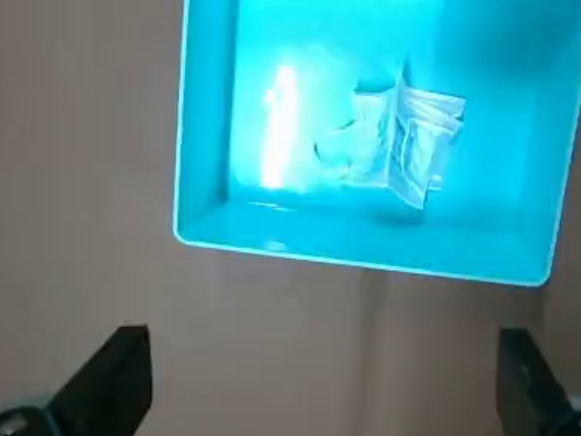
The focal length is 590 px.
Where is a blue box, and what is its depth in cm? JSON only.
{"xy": [357, 246], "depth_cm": 53.1}
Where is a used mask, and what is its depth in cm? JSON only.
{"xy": [395, 146], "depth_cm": 57.5}
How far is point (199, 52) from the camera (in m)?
0.506
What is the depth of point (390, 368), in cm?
62.5
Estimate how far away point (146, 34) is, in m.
0.574
